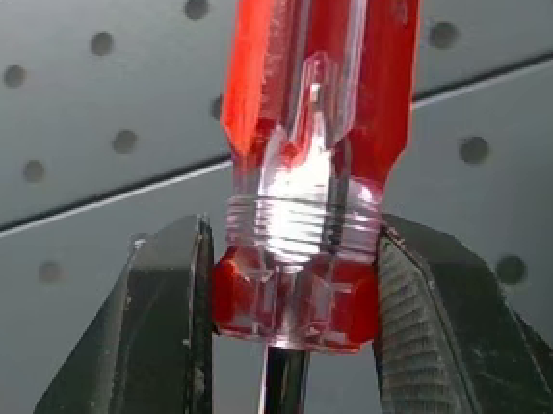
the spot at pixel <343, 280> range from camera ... 96 millimeters
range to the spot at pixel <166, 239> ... 91 millimeters
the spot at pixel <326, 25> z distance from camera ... 98 millimeters
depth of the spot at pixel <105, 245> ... 189 millimeters
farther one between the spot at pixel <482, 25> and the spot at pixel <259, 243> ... The spot at pixel <482, 25>
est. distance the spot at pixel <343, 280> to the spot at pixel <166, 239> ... 23 millimeters
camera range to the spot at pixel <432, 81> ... 172 millimeters
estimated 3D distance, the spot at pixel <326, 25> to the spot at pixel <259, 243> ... 29 millimeters
